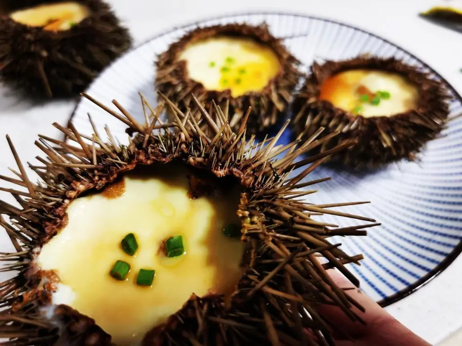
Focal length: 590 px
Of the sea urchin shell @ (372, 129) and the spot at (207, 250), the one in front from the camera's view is the spot at (207, 250).
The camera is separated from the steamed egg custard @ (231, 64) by 14.2in.
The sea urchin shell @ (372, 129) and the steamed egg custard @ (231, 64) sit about 3.9in from each other.
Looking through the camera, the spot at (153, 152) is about 9.5in away.
